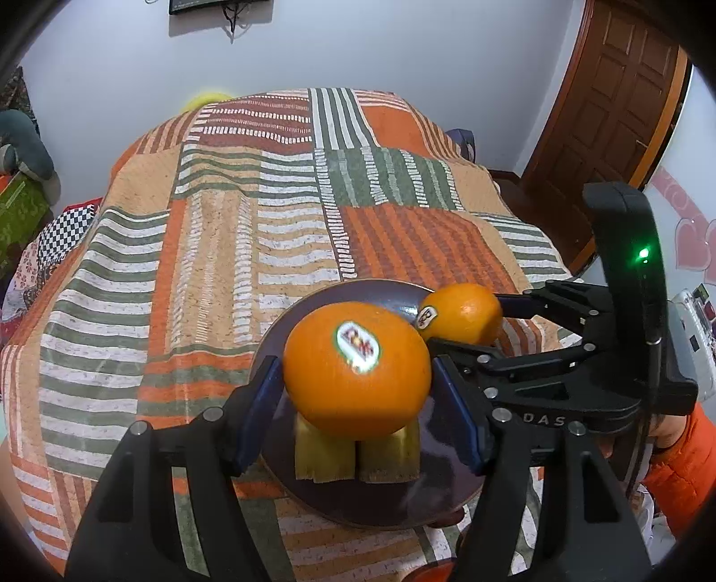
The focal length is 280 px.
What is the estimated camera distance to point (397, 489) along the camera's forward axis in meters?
0.141

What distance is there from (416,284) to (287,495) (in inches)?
7.73

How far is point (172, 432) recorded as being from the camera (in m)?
0.063

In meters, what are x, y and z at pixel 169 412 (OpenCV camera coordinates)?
(-0.139, 0.091, 0.151)

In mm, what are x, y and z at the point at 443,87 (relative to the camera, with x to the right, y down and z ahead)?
(447, -1069, 1121)

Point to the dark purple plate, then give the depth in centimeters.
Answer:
(394, 502), 13.3 centimeters

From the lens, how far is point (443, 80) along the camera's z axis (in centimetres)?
108.9

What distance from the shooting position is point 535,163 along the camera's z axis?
1611mm

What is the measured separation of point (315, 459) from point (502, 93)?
1.935m

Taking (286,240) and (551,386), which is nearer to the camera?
(551,386)

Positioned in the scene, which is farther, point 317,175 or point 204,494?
point 317,175

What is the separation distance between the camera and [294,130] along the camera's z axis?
389 millimetres

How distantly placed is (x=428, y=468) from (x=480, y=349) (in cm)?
9.1

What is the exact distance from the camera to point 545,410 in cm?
8.9

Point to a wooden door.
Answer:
(613, 112)

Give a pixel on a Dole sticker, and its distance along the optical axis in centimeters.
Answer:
(358, 346), 9.7 centimeters

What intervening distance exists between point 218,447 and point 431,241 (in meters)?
0.282

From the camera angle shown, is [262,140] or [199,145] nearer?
[199,145]

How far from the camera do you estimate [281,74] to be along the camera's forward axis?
33.57 inches

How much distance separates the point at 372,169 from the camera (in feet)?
1.218

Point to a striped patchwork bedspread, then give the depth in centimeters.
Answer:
(224, 251), 23.6 centimeters
